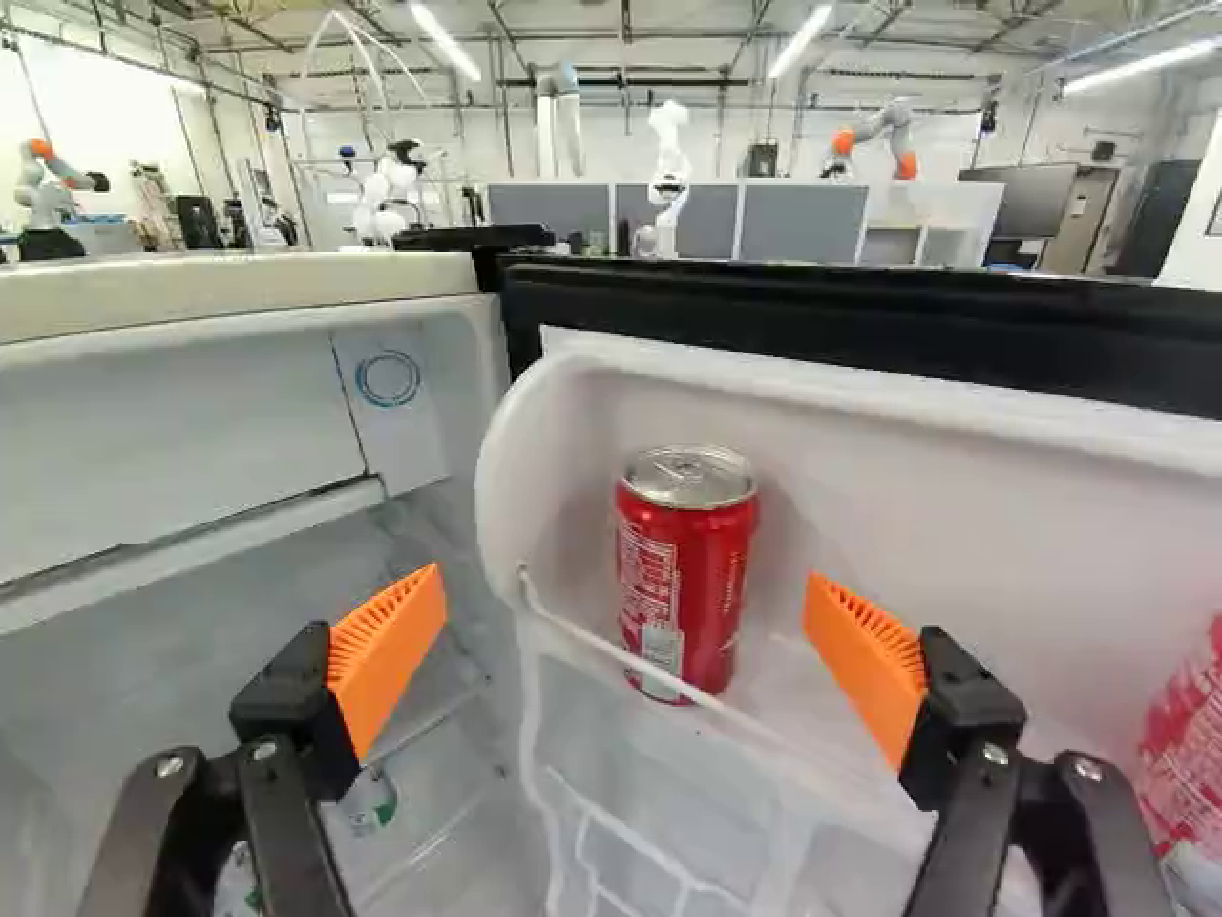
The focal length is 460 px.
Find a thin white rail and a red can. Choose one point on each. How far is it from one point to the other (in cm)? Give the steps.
Thin white rail: at (652, 667), depth: about 18.5 cm
Red can: at (688, 572), depth: about 16.5 cm
Gap across the image: about 4.5 cm
Depth gap = 18.5 - 16.5 = 2.0 cm
Straight-line distance = sqrt(gap across the image^2 + depth gap^2) = sqrt(4.5^2 + 2.0^2) = 4.9 cm
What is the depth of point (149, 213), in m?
6.008
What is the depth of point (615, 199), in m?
2.979
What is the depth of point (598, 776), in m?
0.282
